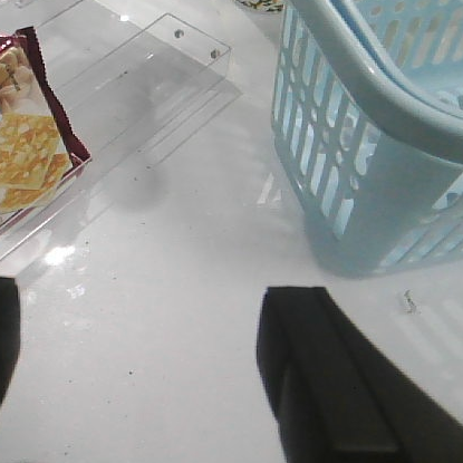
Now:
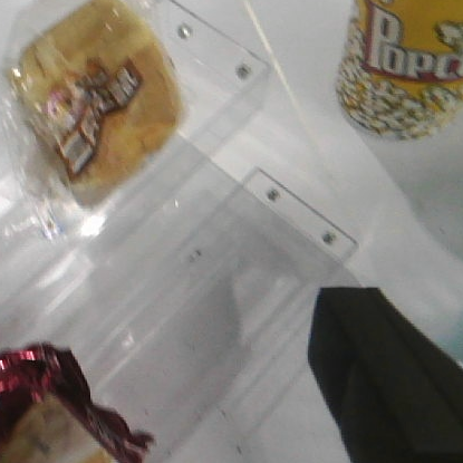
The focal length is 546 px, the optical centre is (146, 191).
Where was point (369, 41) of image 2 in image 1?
out of view
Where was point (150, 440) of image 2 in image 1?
[89, 158]
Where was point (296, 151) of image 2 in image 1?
[198, 19]
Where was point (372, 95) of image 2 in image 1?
out of view
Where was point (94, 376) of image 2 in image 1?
hidden
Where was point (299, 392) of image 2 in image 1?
[192, 143]
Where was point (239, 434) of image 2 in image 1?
[149, 164]
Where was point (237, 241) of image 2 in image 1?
[154, 67]
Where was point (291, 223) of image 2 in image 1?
[193, 58]
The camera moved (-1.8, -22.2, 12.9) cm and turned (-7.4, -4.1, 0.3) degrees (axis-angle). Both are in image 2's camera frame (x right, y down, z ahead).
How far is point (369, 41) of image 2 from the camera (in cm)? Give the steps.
Same point in image 1: out of view, so can't triangulate
Estimated depth ≈ 35.3 cm
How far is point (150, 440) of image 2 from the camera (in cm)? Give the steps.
Same point in image 1: (89, 158)
Lens distortion: small
With the camera's turn undone = (89, 158) rotated by (7.4, 4.1, -0.3) degrees = (127, 87)
Disparity in y = 87 - 440 = -353 px
Pixels from centre = 87 - 191 = -104 px
Depth = (focal length · move down - pixels from centre · move ahead) / disparity = (546 · (-22.2) - (-104) · 12.9) / (-353) = (-12121.2 - (-1341.6)) / (-353) = -10779.6 / (-353) = 30.5 cm
